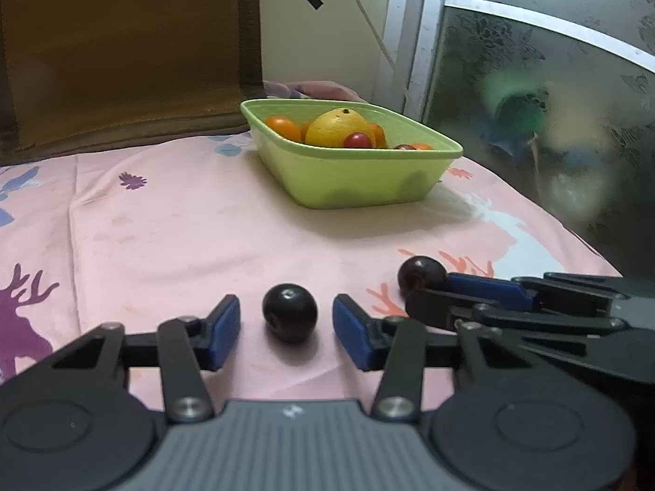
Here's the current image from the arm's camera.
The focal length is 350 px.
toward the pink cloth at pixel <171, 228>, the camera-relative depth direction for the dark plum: farther
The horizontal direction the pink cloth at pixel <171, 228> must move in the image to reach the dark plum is right.
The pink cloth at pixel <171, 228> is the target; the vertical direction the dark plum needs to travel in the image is up.
